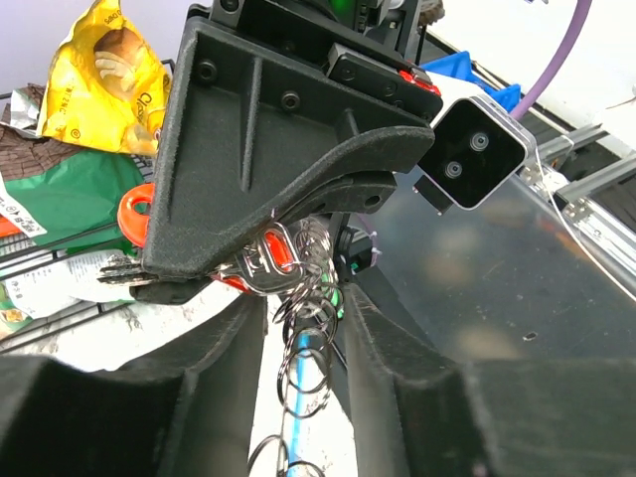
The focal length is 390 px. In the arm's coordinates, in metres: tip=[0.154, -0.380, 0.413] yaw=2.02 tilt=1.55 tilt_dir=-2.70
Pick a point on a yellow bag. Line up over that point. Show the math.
Yellow bag: at (104, 101)
Spot straight below the gripper: (309, 469)
Error right in the image: about -0.206 m
Error up in the image: about 0.273 m
Image right, in the arm's axes = (cos(yaw), sin(yaw)) = (cos(2.02), sin(2.02)) = (-0.434, 0.901)
Image up, in the arm's axes = (-sin(yaw), cos(yaw)) = (-0.901, -0.434)
Move = error right * image right + error up * image up = -0.206 * (-0.434, 0.901) + 0.273 * (-0.901, -0.434) = (-0.157, -0.304) m
Goal = tip + move = (0.154, -0.380) + (-0.157, -0.304) = (-0.003, -0.684) m
Length of the move = sqrt((-0.157)^2 + (-0.304)^2) = 0.342 m
Lined up already (within 0.02 m)? 0.342 >= 0.02, so no
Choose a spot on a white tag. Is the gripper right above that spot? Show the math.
White tag: at (12, 209)
Spot straight below the gripper: (309, 469)
Error right in the image: about -0.296 m
Error up in the image: about 0.188 m
Image right, in the arm's axes = (cos(yaw), sin(yaw)) = (cos(2.02), sin(2.02)) = (-0.434, 0.901)
Image up, in the arm's axes = (-sin(yaw), cos(yaw)) = (-0.901, -0.434)
Move = error right * image right + error up * image up = -0.296 * (-0.434, 0.901) + 0.188 * (-0.901, -0.434) = (-0.041, -0.348) m
Goal = tip + move = (0.154, -0.380) + (-0.041, -0.348) = (0.113, -0.728) m
Length of the move = sqrt((-0.041)^2 + (-0.348)^2) = 0.350 m
Lined up (within 0.02 m)? 0.350 >= 0.02, so no
